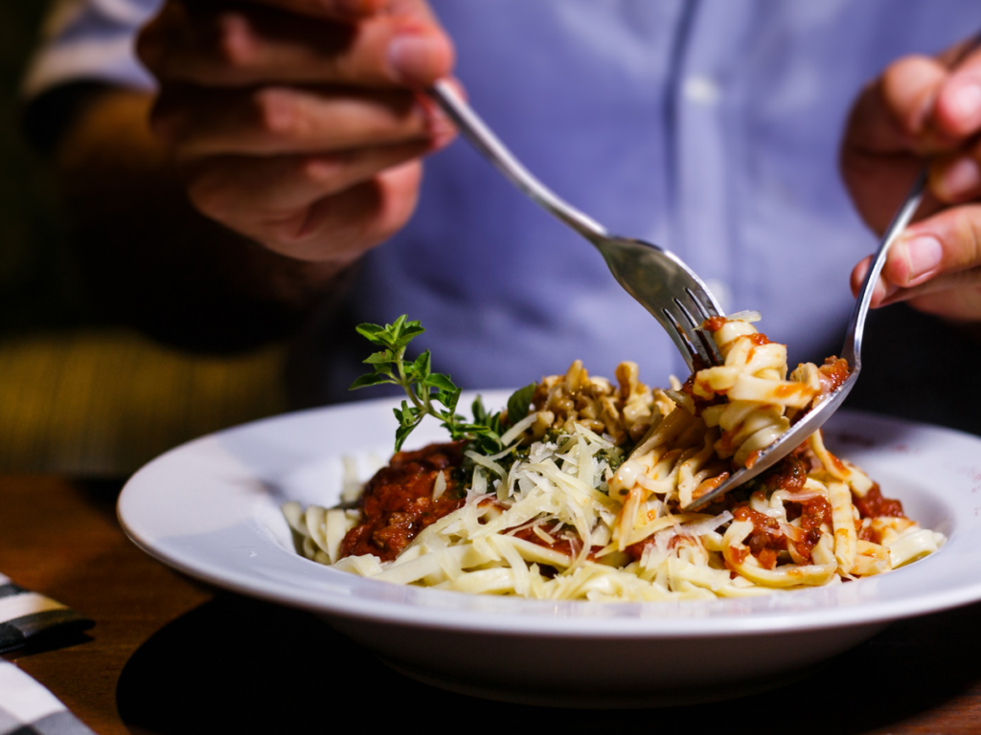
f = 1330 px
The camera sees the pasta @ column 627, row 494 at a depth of fourteen inches.
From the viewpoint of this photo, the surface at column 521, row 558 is fifteen inches away.
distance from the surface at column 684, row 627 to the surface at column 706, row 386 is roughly four inches
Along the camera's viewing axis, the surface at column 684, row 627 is eleven inches out.
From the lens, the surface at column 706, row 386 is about fourteen inches away.
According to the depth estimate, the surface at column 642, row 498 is fourteen inches from the camera.
